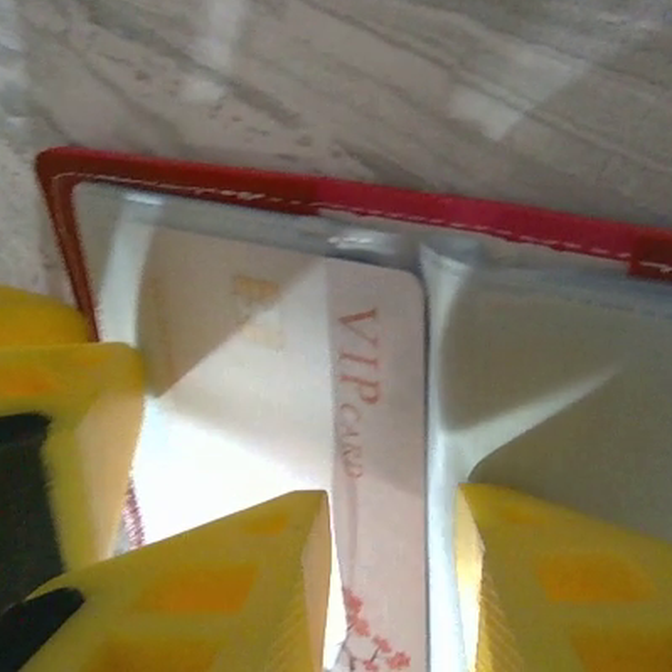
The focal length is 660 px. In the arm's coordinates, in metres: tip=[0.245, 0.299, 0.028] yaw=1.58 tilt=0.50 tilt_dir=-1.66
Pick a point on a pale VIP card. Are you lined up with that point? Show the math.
Pale VIP card: pixel (285, 356)
Going straight down, the gripper lands at: (414, 488)
Error right in the image ≈ -0.023 m
Error up in the image ≈ 0.017 m
Image right, in the arm's axes = (cos(yaw), sin(yaw)) = (cos(1.58), sin(1.58)) = (-0.009, 1.000)
Image up, in the arm's axes = (-sin(yaw), cos(yaw)) = (-1.000, -0.009)
Move = error right × image right + error up × image up = -0.023 × (-0.009, 1.000) + 0.017 × (-1.000, -0.009) = (-0.017, -0.023) m
Target = tip + move = (0.245, 0.299) + (-0.017, -0.023) = (0.228, 0.276) m
Distance to move = √((-0.017)² + (-0.023)²) = 0.029 m
Lined up (within 0.02 m)? 0.029 ≥ 0.02, so no
